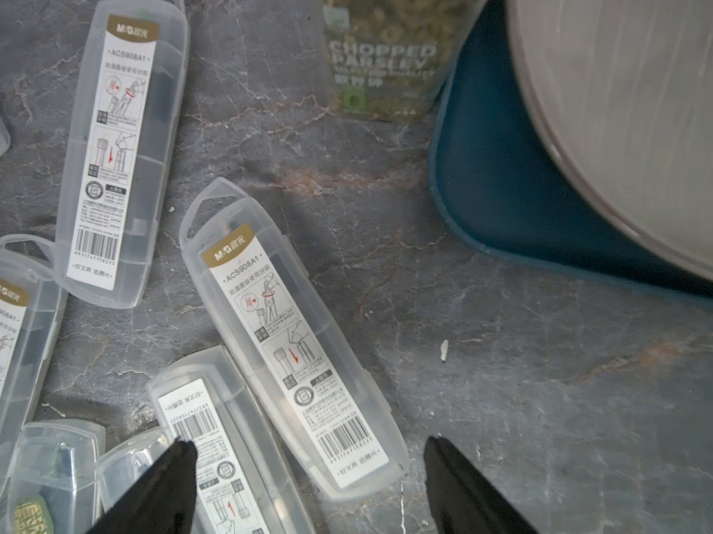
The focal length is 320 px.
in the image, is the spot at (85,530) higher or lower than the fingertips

lower

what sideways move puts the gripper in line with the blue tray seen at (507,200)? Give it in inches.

right 3.2

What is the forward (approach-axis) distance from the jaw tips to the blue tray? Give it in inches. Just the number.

2.8

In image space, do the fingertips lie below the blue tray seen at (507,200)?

yes

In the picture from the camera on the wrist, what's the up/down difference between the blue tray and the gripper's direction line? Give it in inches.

up 2.1

